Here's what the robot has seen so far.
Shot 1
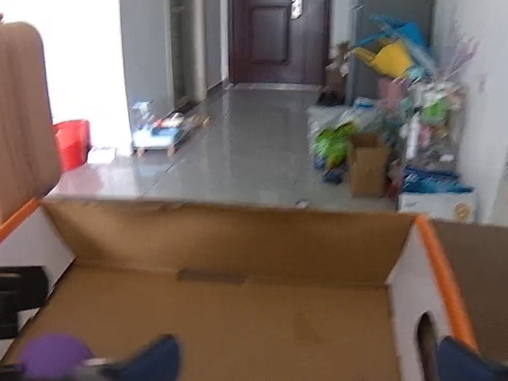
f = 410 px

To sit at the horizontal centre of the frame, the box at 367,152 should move left.
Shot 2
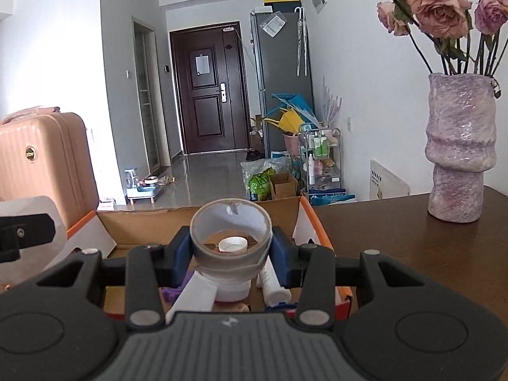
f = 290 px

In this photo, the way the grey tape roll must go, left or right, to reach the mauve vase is right.
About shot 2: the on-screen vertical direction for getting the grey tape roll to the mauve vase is up
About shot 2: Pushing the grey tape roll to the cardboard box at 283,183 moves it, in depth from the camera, farther
